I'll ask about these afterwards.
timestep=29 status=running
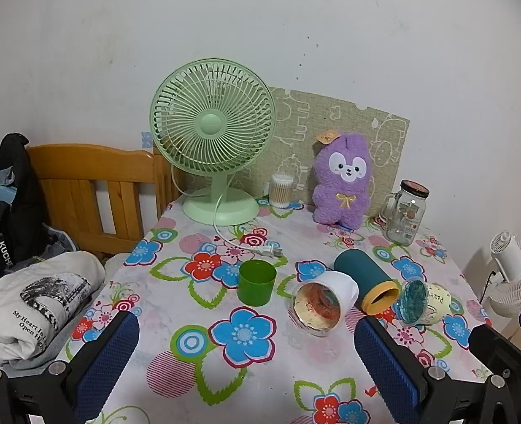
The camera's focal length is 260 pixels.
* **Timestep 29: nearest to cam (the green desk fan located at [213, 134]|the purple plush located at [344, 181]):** the green desk fan
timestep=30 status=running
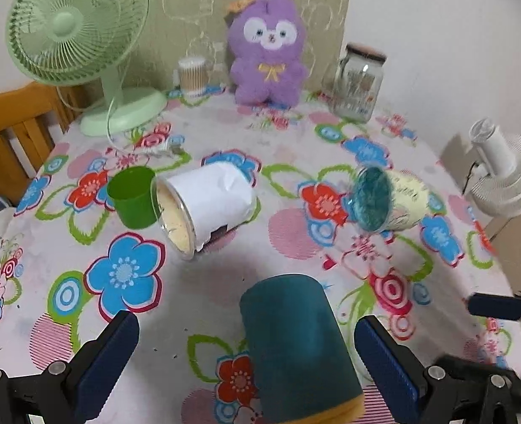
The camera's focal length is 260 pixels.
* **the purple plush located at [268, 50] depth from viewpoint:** 0.371 meters
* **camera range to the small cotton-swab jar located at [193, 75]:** 0.429 meters
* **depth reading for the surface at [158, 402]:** 0.141 meters
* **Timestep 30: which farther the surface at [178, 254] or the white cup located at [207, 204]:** the surface at [178, 254]
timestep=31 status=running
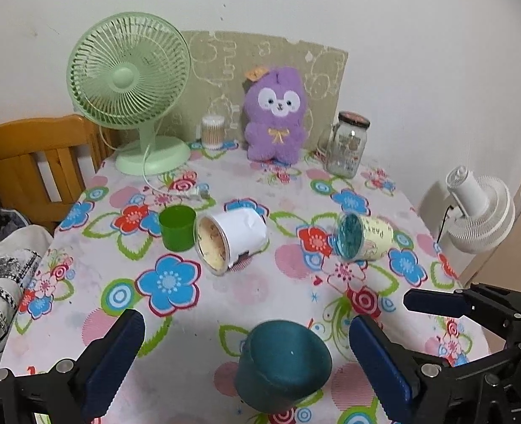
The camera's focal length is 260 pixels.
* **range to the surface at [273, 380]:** 0.134 meters
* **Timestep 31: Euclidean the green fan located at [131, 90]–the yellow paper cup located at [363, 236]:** 0.405 meters
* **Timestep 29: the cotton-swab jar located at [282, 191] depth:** 0.613 meters
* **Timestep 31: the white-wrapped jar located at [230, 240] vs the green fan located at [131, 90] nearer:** the white-wrapped jar
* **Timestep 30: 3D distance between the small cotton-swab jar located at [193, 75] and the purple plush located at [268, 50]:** 0.150 meters
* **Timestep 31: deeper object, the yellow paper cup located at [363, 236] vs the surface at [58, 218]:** the surface at [58, 218]
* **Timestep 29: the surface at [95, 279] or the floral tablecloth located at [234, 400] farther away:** the surface at [95, 279]
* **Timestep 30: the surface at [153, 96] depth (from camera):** 0.418 meters
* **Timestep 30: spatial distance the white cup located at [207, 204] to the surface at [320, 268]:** 0.118 meters
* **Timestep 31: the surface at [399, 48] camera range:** 0.503 meters
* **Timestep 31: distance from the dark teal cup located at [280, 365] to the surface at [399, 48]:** 0.728 meters
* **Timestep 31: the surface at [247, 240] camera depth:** 0.305 meters
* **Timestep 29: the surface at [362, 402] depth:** 0.215 meters
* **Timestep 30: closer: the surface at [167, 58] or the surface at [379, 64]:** the surface at [379, 64]
